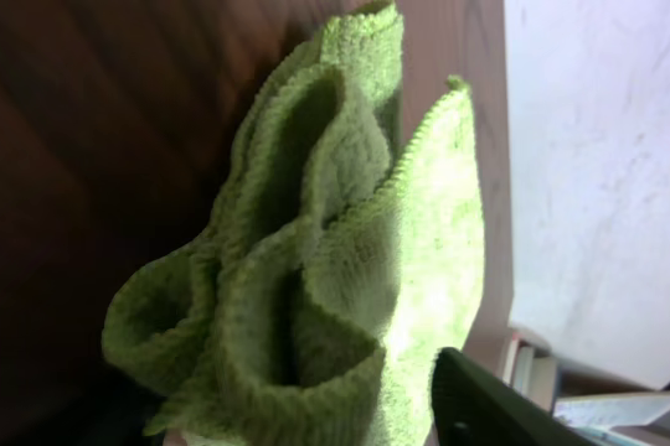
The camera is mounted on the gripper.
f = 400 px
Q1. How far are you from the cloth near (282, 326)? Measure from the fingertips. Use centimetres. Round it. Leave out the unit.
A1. 2

